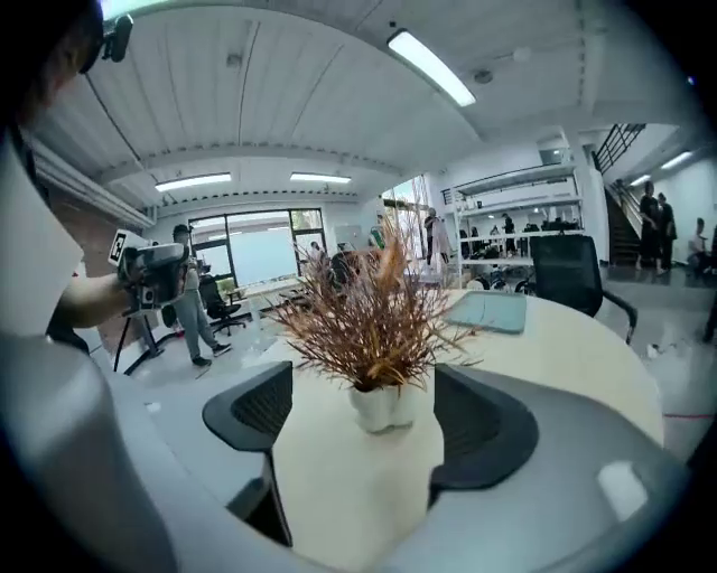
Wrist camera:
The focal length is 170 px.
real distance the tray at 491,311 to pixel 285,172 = 3.9m.
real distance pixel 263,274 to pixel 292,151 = 3.1m.
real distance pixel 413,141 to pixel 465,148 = 1.0m.
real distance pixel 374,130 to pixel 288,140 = 1.3m.
